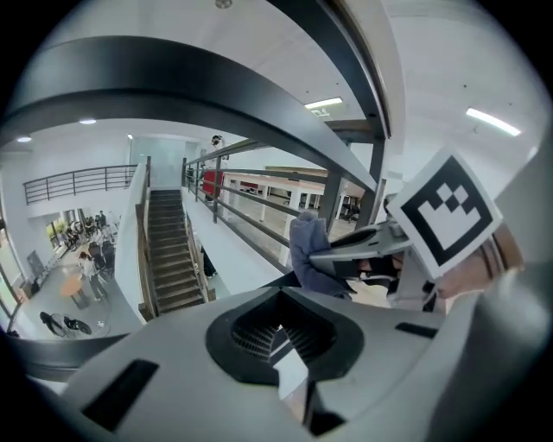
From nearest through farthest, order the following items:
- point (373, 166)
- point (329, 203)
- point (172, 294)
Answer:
point (373, 166) → point (329, 203) → point (172, 294)

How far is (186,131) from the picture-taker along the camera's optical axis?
3892 millimetres

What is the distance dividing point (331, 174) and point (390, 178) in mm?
3804

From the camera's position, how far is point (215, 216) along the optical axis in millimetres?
1572

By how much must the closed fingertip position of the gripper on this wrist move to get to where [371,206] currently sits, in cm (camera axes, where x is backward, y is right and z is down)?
(-26.3, 29.7, -10.3)

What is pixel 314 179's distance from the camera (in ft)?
1.768

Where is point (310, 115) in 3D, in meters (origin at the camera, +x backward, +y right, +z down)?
(-0.135, 0.040, -0.135)

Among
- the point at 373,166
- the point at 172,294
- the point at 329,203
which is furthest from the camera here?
the point at 172,294

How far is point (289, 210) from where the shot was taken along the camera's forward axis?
672mm

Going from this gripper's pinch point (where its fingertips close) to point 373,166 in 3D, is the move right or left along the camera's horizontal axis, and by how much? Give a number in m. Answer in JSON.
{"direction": "right", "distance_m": 0.306}

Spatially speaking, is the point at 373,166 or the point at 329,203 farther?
the point at 329,203

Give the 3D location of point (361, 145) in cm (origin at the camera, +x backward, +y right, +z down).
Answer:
(-325.1, 252.4, -233.9)

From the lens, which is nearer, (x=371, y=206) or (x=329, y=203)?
(x=371, y=206)

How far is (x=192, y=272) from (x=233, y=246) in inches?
119.34

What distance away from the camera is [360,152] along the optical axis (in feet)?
10.907

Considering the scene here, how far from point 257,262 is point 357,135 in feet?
3.378

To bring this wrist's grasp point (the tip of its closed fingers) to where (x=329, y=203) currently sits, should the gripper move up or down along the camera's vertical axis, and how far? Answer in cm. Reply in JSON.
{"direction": "up", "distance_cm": 12.8}

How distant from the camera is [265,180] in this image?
113.0cm

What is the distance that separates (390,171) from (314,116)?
4151 mm

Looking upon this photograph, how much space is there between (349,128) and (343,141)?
0.188 feet

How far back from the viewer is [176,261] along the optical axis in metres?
3.054

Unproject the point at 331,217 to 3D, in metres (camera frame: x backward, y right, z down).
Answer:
(-0.502, 0.211, -0.019)

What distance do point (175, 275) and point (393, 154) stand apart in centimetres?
668.9

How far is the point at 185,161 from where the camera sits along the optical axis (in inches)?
165.48

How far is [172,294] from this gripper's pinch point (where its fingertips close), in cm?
405.3

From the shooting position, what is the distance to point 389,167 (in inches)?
108.64
